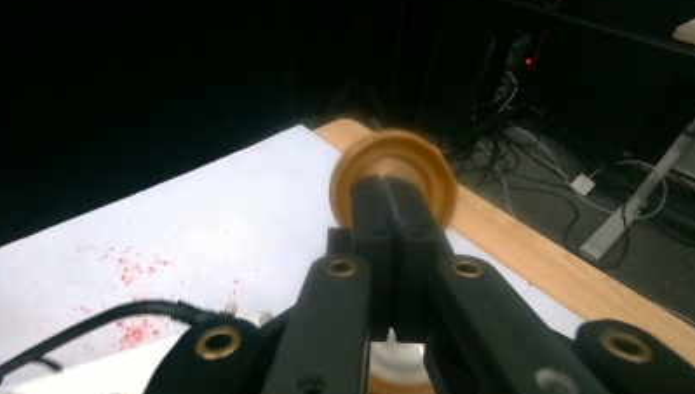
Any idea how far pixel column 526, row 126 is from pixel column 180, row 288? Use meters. about 1.92 m
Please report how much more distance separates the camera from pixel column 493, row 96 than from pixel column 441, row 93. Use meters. about 0.23 m
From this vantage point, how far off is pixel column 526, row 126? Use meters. about 1.90 m
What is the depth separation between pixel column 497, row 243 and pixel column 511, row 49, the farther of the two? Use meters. about 1.20 m
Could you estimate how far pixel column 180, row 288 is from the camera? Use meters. about 0.37 m
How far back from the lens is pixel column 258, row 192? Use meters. about 0.48 m
